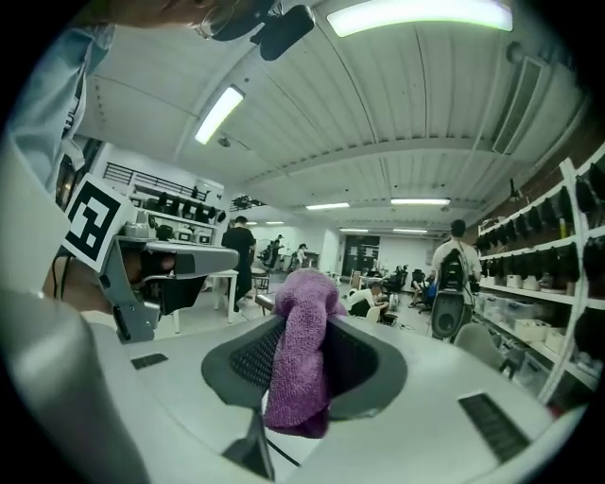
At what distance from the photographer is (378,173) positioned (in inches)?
99.93

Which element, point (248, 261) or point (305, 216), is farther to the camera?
point (305, 216)

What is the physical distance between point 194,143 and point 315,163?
249.9 cm

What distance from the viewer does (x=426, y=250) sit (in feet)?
13.675

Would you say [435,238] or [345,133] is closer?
[345,133]

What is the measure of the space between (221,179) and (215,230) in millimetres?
1436

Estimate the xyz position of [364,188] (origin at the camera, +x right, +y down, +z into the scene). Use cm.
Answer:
(143.1, -136.7, 325.3)

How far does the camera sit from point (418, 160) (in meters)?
1.846

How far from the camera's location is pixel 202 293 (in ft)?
8.276

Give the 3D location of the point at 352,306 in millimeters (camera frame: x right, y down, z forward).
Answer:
(856, 1187, 2484)

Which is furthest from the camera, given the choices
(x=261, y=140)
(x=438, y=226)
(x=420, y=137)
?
(x=438, y=226)

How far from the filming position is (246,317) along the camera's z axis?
2.069 m

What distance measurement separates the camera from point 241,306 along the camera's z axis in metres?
2.423

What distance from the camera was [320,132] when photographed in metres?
1.840

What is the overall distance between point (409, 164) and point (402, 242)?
3370 millimetres

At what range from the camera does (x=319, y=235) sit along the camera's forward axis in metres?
4.979

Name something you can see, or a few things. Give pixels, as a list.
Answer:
- cloth (303, 355)

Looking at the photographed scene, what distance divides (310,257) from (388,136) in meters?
4.150
